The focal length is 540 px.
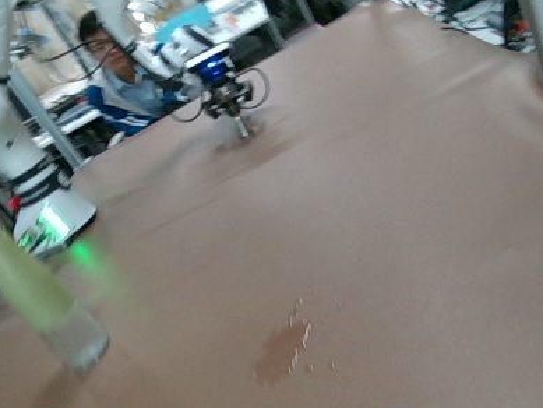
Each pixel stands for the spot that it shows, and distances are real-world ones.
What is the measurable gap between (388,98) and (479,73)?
173 millimetres

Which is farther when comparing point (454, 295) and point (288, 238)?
point (288, 238)

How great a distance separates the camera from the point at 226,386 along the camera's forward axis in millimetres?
593

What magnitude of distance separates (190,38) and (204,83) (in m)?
0.134

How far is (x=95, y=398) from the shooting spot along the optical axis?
2.288 feet

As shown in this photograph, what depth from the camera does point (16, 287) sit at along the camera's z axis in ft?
2.307

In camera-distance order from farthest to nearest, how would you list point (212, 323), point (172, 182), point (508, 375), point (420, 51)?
1. point (172, 182)
2. point (420, 51)
3. point (212, 323)
4. point (508, 375)

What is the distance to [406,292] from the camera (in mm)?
576

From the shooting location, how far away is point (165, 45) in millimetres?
1302

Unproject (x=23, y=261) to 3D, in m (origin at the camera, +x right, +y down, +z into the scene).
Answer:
(-0.331, 0.077, 0.709)

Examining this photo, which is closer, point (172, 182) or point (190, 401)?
point (190, 401)

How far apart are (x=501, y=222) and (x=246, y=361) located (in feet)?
1.062

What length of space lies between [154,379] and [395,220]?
367 millimetres

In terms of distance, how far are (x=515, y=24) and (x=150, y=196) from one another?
0.846 meters

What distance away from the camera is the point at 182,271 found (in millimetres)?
876

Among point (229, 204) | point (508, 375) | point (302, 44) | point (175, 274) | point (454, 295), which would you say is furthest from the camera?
point (302, 44)

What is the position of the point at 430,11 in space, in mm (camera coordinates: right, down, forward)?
(396, -478, 1361)

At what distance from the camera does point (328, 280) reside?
0.664 meters

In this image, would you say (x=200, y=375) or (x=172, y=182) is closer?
(x=200, y=375)

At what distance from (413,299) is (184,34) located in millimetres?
959

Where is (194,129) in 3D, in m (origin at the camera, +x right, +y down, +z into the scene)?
(-0.222, -0.214, 1.565)

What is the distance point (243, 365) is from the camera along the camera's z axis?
60.9cm

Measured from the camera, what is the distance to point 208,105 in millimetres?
1283
